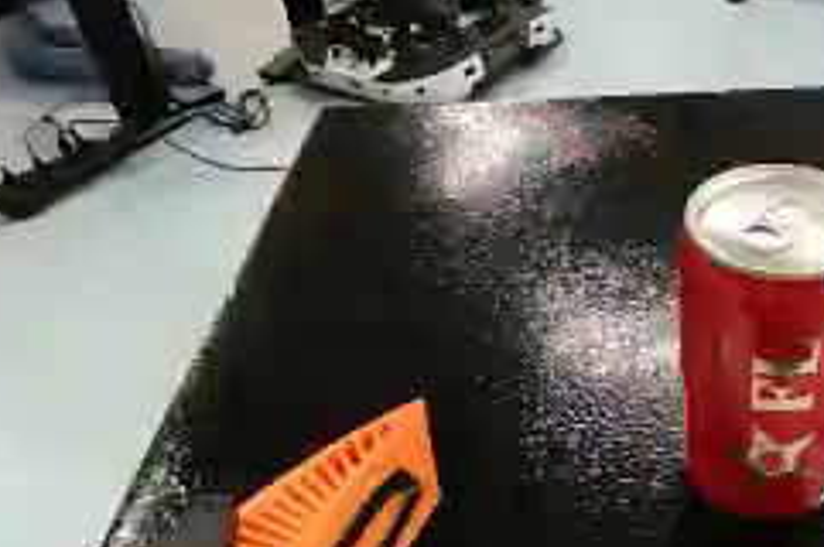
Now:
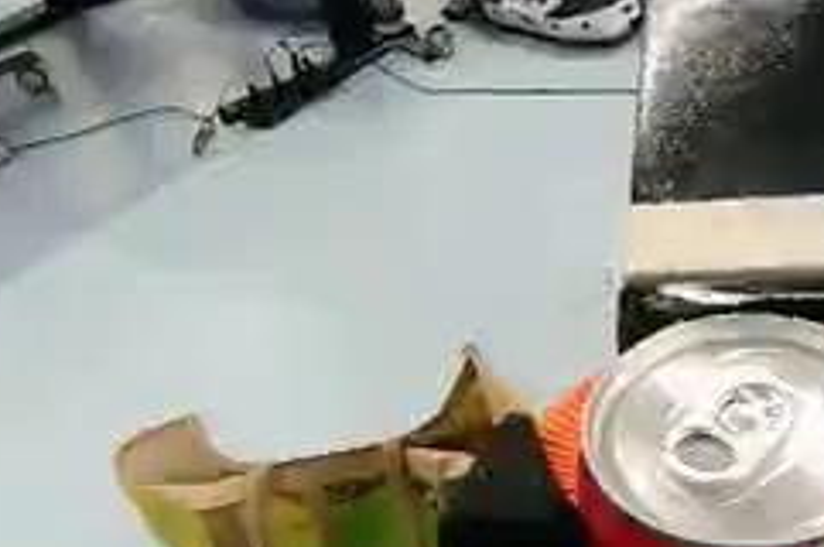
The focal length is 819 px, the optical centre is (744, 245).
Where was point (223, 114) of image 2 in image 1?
out of view
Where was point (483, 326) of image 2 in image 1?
hidden
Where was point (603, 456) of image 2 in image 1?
moved
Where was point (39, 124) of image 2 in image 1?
out of view
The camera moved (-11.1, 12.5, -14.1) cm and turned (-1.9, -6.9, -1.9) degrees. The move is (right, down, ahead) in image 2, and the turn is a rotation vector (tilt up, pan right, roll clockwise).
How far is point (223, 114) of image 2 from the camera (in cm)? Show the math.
In image 1: out of view, so can't triangulate
Depth ≈ 195.9 cm
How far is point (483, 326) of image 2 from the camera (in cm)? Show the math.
In image 1: hidden, so can't triangulate
Depth ≈ 144.4 cm
